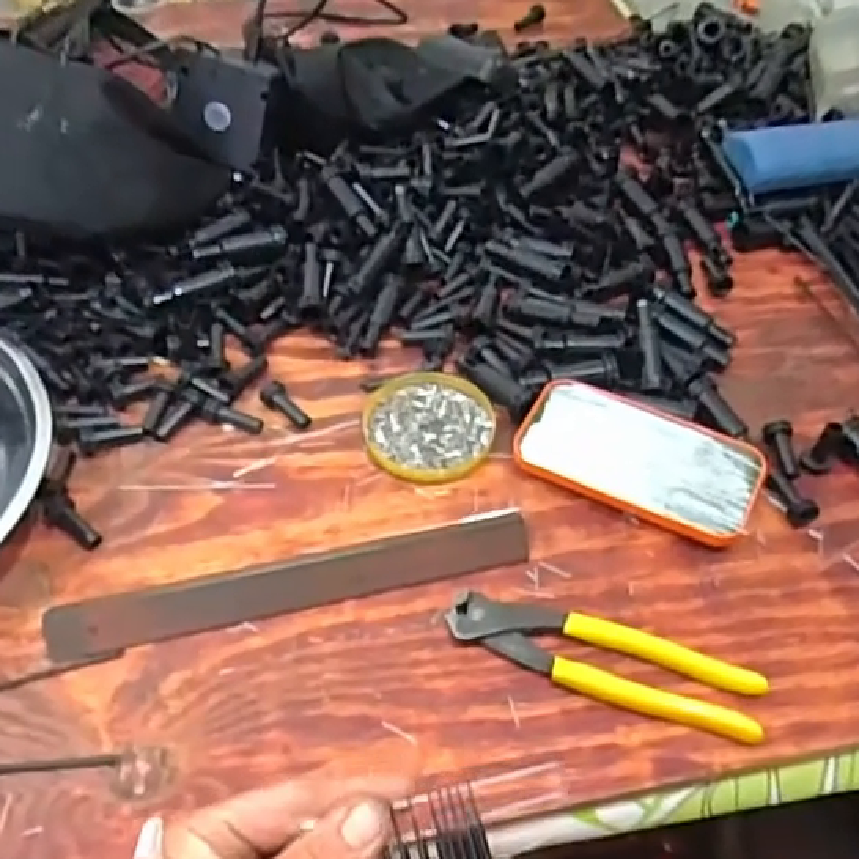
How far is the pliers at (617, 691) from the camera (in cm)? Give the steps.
Edges: (446, 618), (758, 723)
Actual span across the line of sight: about 17.5 cm
Span in the image = sqrt((758 - 446)^2 + (723 - 618)^2) = 329 px
Focal length: about 900 px
Distance from the camera = focal length * actual span / span in the image = 900 * 17.5 / 329 = 47.9 cm
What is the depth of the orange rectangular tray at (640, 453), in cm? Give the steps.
Edges: (525, 416), (754, 505)
Actual span across the line of sight: about 15.2 cm
Span in the image = sqrt((754 - 525)^2 + (505 - 416)^2) = 246 px
Distance from the camera = focal length * actual span / span in the image = 900 * 15.2 / 246 = 55.6 cm
